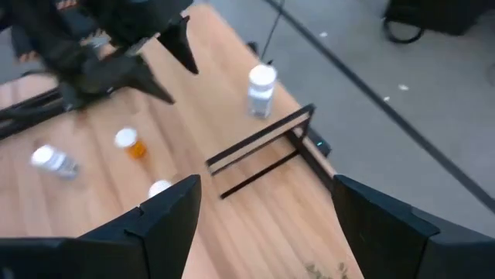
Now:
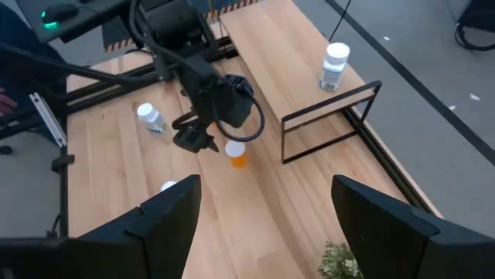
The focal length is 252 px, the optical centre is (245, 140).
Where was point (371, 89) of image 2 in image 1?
[305, 114]
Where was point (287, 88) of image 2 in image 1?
[213, 118]
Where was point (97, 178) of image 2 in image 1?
out of view
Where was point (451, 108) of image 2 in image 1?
[385, 99]
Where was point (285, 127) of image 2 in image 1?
[212, 170]
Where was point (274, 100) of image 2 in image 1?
[199, 134]
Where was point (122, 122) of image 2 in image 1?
[20, 167]
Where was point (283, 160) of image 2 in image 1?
[221, 195]
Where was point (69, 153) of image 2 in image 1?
out of view
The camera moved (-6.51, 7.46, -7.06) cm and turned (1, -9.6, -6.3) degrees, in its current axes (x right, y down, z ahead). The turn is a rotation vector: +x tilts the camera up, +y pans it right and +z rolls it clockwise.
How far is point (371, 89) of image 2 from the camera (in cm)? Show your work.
Same point in image 1: (305, 114)
Lens distortion: small
Corrected for the turn = (305, 114) rotated by (-1, 9.6, 6.3) degrees = (354, 127)
Parallax in y = 127 - 89 = 38 px
Pixels from centre = 127 - 140 = -13 px
Depth = (focal length × move down - pixels from centre × move ahead) / parallax = (252 × 7.46 - (-13) × (-7.06)) / 38 = (1879.92 - 91.78) / 38 = 1788.14 / 38 = 47.1 cm
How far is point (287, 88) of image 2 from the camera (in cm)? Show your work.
Same point in image 1: (213, 118)
Lens distortion: small
Corrected for the turn = (213, 118) rotated by (-1, 9.6, 6.3) degrees = (258, 122)
Parallax in y = 122 - 88 = 34 px
Pixels from centre = 122 - 140 = -18 px
Depth = (focal length × move down - pixels from centre × move ahead) / parallax = (252 × 7.46 - (-18) × (-7.06)) / 34 = (1879.92 - 127.08) / 34 = 1752.84 / 34 = 51.6 cm
